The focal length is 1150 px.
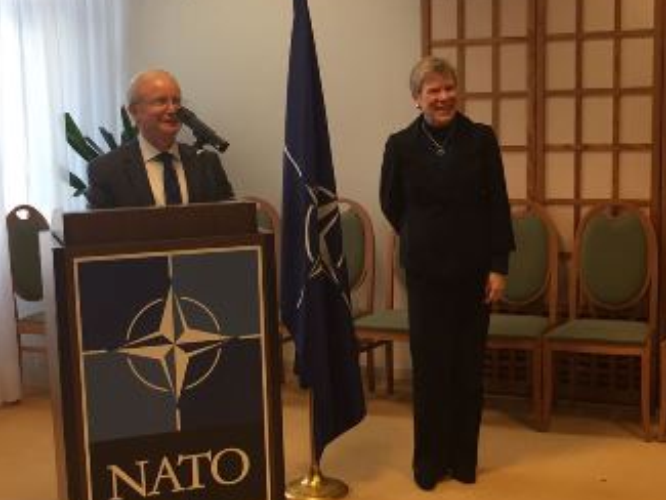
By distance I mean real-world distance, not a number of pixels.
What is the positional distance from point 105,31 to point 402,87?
1742 millimetres

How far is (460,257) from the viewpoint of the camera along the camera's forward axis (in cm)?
414

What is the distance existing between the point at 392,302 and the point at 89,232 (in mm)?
2902

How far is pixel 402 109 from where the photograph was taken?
5865 millimetres

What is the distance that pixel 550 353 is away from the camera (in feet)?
16.5

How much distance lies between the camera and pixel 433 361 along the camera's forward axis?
4272 mm

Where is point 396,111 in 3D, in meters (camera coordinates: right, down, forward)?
(0.32, -0.71, 5.88)

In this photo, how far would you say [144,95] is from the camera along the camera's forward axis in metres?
3.46

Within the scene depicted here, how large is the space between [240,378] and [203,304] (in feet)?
0.77

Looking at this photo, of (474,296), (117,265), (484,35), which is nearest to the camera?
(117,265)

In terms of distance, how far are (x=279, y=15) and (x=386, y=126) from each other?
0.86 metres

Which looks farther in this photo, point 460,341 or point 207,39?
point 207,39

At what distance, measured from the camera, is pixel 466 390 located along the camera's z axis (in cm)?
430

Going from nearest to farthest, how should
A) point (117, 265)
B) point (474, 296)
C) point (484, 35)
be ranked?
point (117, 265), point (474, 296), point (484, 35)

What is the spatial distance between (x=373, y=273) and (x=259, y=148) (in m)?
0.98

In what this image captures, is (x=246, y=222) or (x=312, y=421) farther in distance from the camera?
(x=312, y=421)

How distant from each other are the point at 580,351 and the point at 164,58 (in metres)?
2.94

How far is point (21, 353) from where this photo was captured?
19.3 feet

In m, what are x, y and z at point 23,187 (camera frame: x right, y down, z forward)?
(-1.55, -0.31, 5.79)

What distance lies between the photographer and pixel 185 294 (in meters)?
3.07

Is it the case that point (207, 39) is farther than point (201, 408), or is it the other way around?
point (207, 39)

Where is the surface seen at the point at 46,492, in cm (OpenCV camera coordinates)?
(-112, 95, 447)

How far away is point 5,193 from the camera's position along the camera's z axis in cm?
567
